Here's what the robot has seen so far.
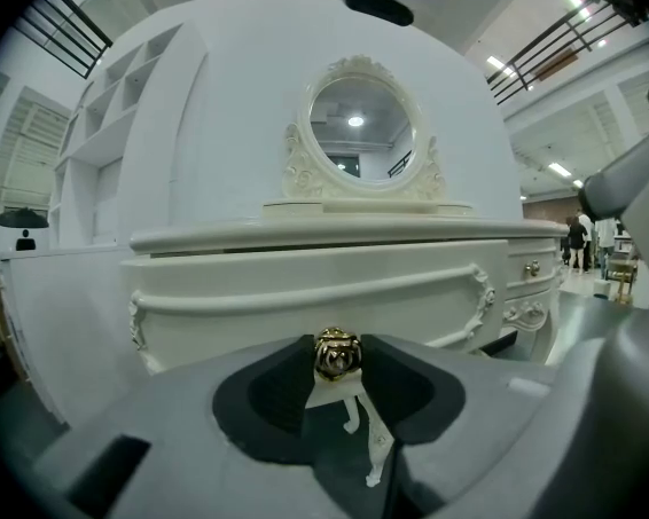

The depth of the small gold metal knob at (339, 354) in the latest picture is 10.3 cm.
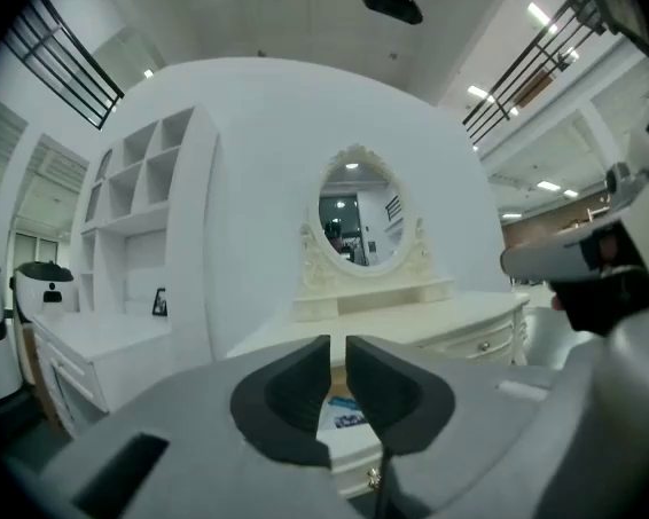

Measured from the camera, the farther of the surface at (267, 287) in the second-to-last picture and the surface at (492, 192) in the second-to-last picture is the surface at (492, 192) in the second-to-last picture.
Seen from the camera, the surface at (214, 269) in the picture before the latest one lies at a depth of 11.5 cm.
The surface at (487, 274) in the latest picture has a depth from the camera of 81.2 cm.
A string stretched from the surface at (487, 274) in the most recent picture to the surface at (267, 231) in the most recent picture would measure 131.1 cm.
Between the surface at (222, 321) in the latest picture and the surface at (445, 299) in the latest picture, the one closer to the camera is the surface at (445, 299) in the latest picture.
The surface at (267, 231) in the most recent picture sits 81.7 cm from the camera.
